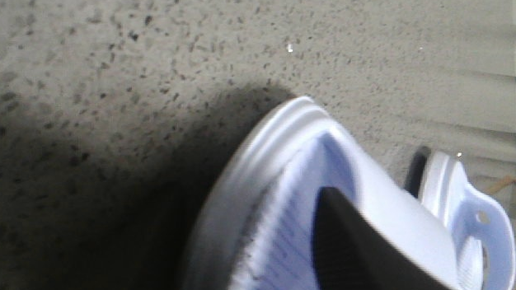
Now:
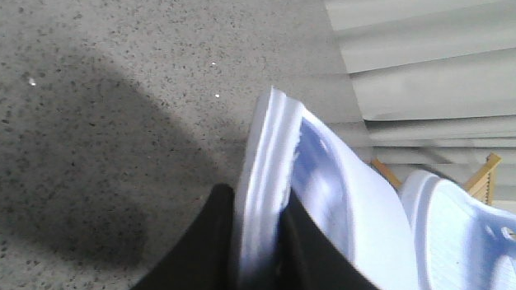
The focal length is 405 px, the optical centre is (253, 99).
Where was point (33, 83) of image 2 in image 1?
[291, 48]
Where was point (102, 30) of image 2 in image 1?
out of view
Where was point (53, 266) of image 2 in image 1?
hidden
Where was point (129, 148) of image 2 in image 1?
hidden
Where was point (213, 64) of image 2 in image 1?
[422, 48]
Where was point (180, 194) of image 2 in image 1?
hidden
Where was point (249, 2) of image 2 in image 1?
out of view
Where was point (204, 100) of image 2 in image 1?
[408, 88]
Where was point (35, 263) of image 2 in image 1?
hidden
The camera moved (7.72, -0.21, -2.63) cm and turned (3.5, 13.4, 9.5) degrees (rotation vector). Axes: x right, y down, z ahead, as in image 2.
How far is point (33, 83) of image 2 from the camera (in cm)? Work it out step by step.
In image 1: (291, 48)
Lens distortion: small
Corrected for the turn = (291, 48) rotated by (-3.5, -13.4, -9.5) degrees = (189, 75)
Parallax in x = 189 - 33 = 156 px
Pixels from centre = 189 - 253 = -64 px
Depth = (focal length * move right - pixels from centre * move ahead) / parallax = (405 * 7.72 - (-64) * (-2.63)) / 156 = (3126.6 - 168.32) / 156 = 2958.28 / 156 = 19.0 cm
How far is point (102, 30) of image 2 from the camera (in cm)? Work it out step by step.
In image 1: out of view, so can't triangulate
Estimated depth ≈ 23.3 cm
